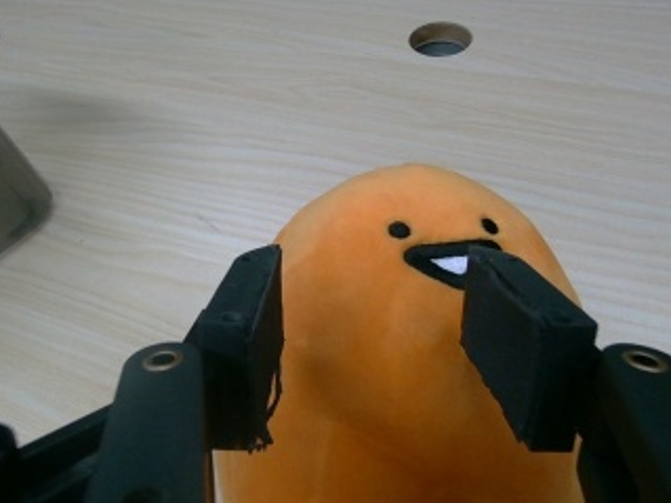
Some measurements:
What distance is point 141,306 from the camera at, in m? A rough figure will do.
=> around 0.25 m
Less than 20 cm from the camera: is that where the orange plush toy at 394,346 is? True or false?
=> true
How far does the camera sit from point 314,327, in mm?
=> around 107 mm
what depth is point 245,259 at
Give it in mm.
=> around 96 mm
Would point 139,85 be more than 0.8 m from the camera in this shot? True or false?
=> false
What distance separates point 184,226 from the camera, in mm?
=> around 284 mm
